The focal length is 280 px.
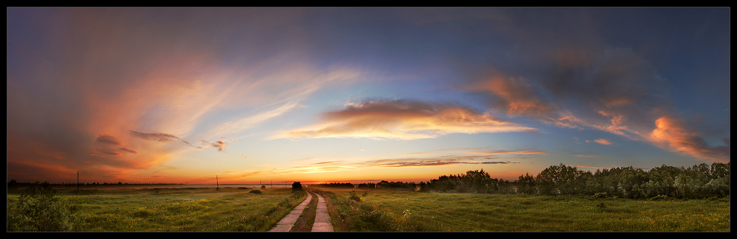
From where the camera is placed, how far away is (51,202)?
43.3ft

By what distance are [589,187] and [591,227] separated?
26.4 m

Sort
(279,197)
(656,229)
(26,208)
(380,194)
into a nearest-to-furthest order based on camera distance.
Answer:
(26,208) < (656,229) < (279,197) < (380,194)

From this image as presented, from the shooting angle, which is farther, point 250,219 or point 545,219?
point 545,219

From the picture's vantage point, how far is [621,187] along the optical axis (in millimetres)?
36438

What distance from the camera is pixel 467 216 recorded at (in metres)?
26.3

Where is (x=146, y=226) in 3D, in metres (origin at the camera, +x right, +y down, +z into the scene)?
(-15.58, 7.51, 19.61)

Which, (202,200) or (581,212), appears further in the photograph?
(202,200)

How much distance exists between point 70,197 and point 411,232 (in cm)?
1979

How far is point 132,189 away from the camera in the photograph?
70.8 meters

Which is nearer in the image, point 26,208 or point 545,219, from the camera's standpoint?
point 26,208

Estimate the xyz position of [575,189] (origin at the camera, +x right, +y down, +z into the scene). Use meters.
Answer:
(30.49, 10.37, 41.16)

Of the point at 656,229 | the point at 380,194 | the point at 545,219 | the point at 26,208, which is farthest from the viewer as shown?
the point at 380,194

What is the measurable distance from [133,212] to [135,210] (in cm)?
183

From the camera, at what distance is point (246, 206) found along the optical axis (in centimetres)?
3291

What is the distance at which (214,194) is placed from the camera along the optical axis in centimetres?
6469

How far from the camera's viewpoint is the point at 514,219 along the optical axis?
2444cm

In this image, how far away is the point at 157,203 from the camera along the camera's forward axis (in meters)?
36.8

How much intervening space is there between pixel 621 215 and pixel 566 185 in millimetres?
21311

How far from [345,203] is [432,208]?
10.3m

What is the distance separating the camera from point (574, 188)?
136 feet

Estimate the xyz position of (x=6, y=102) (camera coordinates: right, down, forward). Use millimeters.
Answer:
(-14036, -653, 10812)

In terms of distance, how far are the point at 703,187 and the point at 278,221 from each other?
43218 millimetres
